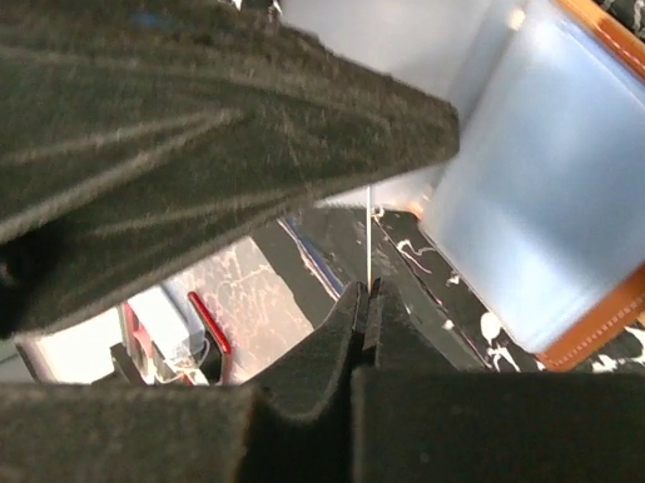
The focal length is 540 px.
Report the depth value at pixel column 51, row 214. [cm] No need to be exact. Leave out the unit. 8
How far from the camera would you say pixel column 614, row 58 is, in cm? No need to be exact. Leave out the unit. 12
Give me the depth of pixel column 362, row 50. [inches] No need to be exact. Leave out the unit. 6
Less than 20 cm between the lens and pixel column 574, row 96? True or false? True
